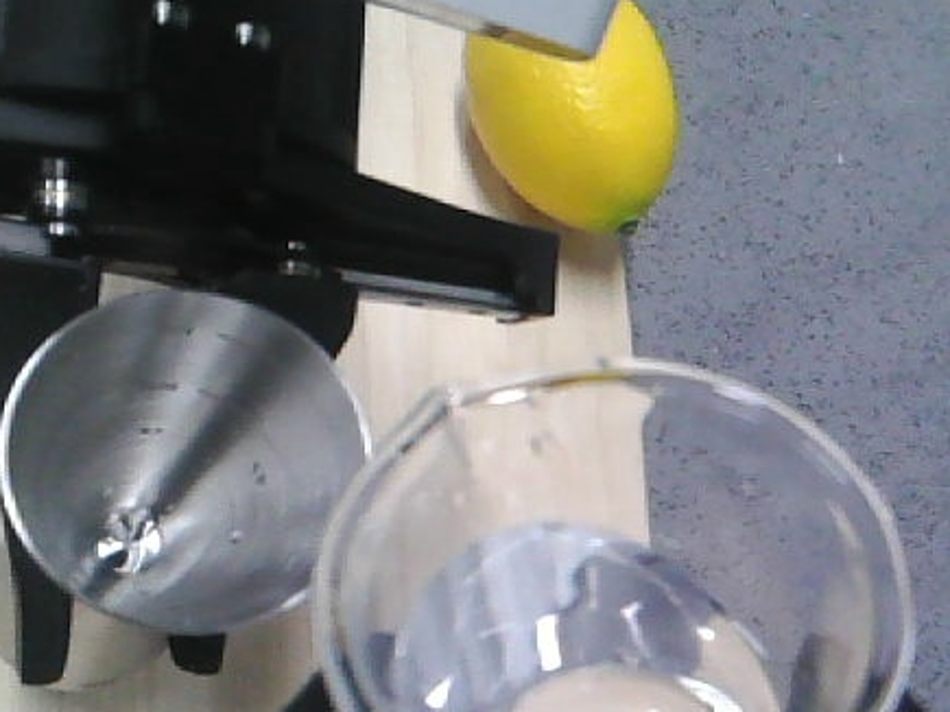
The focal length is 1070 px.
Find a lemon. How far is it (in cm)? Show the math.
Pixel: (582, 134)
Endpoints: (485, 148), (673, 98)
Size in pixels = √((673 - 485)² + (148 - 98)²) = 195 px
Real size ≈ 6.1 cm
Distance = focal length × real size / size in pixels = 1070 × 6.1 / 195 = 33.5 cm
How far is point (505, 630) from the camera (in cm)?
11.8
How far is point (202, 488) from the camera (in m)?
0.158
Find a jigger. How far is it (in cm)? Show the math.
Pixel: (182, 440)
Endpoints: (104, 612), (242, 301)
Size in pixels = √((242 - 104)² + (612 - 301)²) = 340 px
Real size ≈ 4.9 cm
Distance = focal length × real size / size in pixels = 1070 × 4.9 / 340 = 15.4 cm
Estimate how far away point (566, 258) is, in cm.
37.7
